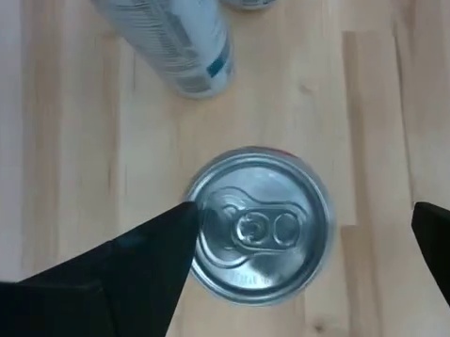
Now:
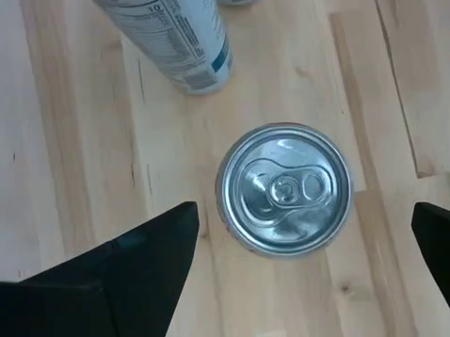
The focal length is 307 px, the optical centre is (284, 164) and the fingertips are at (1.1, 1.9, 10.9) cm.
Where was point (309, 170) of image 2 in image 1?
[283, 208]
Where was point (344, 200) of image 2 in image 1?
[320, 246]
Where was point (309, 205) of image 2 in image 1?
[278, 249]
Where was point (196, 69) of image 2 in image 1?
[189, 71]
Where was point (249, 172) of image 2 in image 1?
[215, 201]
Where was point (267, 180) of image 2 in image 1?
[234, 214]
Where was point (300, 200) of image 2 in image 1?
[268, 243]
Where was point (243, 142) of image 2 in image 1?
[214, 166]
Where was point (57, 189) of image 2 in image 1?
[28, 180]
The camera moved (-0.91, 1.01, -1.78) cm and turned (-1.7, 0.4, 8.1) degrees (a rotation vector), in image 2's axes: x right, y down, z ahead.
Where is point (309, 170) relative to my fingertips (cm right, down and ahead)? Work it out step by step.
Match in image 1: (283, 208)
Lens distortion: small
With the camera's turn undone = (283, 208) rotated by (1.7, -0.4, -8.1) degrees = (286, 199)
Shift in y = 199 - 170 = 29 px
Pixels from centre = 199 - 164 = 35 px
Depth = (focal length · move down - pixels from centre · move ahead) / shift = (307 · 1.01 - 35 · (-1.78)) / 29 = (310.07 - (-62.3)) / 29 = 372.37 / 29 = 12.8 cm
Right of the camera = (x - centre x) · depth / focal length = (309 - 284) · 12.8 / 307 = 1.0 cm
Down from the camera = (y - centre y) · depth / focal length = (170 - 164) · 12.8 / 307 = 0.3 cm
From the fingertips = (right, down, depth) - fingertips = (1.0, 0.3, 12.8) - (1.1, 1.9, 10.9) = (-0.1, -1.6, 1.9) cm
If I closed now, would that point be between the fingertips? no
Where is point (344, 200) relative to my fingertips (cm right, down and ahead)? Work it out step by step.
Match in image 1: (320, 246)
Lens distortion: small
With the camera's turn undone = (320, 246) rotated by (1.7, -0.4, -8.1) degrees = (328, 231)
Shift in y = 231 - 200 = 31 px
Pixels from centre = 231 - 164 = 67 px
Depth = (focal length · move down - pixels from centre · move ahead) / shift = (307 · 1.01 - 67 · (-1.78)) / 31 = (310.07 - (-119.26)) / 31 = 429.33 / 31 = 13.8 cm
Right of the camera = (x - centre x) · depth / focal length = (344 - 284) · 13.8 / 307 = 2.7 cm
Down from the camera = (y - centre y) · depth / focal length = (200 - 164) · 13.8 / 307 = 1.6 cm
From the fingertips = (right, down, depth) - fingertips = (2.7, 1.6, 13.8) - (1.1, 1.9, 10.9) = (1.6, -0.3, 2.9) cm
If I closed now, would that point be between the fingertips? no
